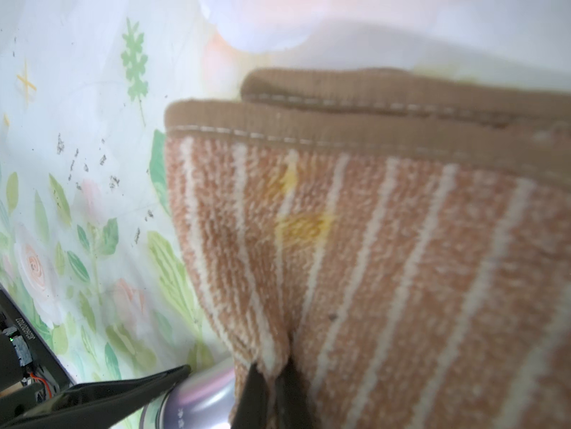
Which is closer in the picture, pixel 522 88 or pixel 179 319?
pixel 522 88

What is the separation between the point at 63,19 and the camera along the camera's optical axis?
5.64 inches

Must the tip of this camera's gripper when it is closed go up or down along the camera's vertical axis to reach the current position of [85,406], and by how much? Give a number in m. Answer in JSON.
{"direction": "down", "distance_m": 0.037}

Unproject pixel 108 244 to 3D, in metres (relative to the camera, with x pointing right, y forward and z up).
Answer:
(-0.129, 0.167, -0.020)

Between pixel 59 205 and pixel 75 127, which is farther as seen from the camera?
pixel 59 205

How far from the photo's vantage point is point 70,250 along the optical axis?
19.7cm

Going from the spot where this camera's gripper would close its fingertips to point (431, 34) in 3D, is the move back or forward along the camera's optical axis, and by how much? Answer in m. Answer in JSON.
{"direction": "back", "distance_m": 0.023}

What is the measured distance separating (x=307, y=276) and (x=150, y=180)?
0.106m

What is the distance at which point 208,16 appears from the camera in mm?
100

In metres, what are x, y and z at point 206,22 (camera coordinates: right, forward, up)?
(-0.034, 0.101, 0.075)

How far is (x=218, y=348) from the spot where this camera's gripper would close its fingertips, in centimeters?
5.7

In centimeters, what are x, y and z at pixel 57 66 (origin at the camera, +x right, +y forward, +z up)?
(-15.4, 15.4, 9.3)

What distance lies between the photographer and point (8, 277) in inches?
11.69

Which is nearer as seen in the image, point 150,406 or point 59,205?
point 150,406

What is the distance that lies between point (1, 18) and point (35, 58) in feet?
0.192

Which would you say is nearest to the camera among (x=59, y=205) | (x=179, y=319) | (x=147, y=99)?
(x=147, y=99)

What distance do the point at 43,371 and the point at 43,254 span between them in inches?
6.23

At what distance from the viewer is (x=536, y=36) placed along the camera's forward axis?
63mm

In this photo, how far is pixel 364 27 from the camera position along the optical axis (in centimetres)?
7.8

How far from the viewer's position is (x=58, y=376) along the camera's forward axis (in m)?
0.263

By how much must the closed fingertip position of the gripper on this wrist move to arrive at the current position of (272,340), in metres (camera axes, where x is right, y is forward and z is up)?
(0.001, -0.016, 0.014)

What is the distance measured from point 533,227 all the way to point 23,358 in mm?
481

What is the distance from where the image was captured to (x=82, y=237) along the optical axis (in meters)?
0.184

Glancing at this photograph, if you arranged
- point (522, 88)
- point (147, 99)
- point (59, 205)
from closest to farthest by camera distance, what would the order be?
point (522, 88) → point (147, 99) → point (59, 205)

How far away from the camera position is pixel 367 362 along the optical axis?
7.9 cm

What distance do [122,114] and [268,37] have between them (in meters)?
0.098

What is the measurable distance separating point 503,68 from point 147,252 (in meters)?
0.176
